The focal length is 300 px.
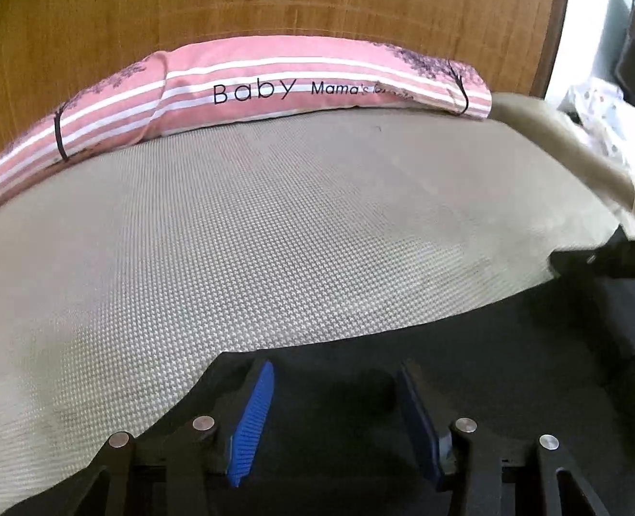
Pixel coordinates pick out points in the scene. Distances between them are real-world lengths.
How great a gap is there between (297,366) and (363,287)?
6.6 centimetres

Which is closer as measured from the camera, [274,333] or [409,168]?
[274,333]

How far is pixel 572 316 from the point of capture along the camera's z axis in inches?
5.93

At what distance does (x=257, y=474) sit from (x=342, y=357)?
0.215 ft

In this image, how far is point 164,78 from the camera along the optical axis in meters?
0.25

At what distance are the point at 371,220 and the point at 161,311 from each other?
0.15 metres

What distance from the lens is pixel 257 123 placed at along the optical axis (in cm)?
31.6

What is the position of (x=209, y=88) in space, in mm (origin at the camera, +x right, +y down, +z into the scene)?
(-116, -185, 269)

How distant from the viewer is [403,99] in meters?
0.38

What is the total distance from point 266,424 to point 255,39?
397 millimetres

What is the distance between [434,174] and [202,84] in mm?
261

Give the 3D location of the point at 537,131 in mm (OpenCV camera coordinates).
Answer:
(499, -311, 502)

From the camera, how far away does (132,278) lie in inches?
6.39

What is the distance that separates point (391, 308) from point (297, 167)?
15.2 centimetres

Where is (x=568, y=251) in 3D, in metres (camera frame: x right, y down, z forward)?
(0.185, -0.011, 0.163)

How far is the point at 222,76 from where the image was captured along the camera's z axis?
269mm

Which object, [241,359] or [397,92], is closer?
[241,359]

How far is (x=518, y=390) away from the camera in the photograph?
0.12 meters

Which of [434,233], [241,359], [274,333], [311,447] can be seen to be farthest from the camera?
[434,233]

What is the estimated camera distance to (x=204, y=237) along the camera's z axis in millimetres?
189

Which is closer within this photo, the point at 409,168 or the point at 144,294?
the point at 144,294

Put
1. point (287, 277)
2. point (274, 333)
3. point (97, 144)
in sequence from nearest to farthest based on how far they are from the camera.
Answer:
point (274, 333) < point (287, 277) < point (97, 144)

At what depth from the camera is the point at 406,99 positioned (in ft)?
1.24
